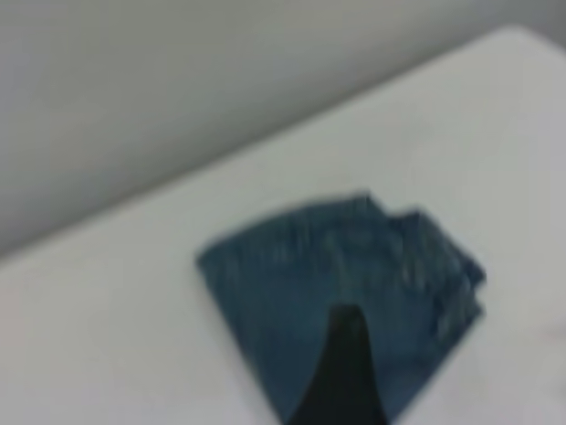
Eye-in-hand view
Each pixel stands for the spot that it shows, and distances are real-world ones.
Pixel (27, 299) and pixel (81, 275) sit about 62 millimeters from each other.
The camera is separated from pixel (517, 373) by 556 millimeters.
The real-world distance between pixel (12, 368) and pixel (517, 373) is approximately 513 millimeters.
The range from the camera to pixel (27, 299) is 640 millimeters.
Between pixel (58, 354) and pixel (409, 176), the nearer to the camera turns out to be pixel (58, 354).
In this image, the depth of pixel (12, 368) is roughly 585 millimeters.
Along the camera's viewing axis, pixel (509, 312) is 600 millimeters out.
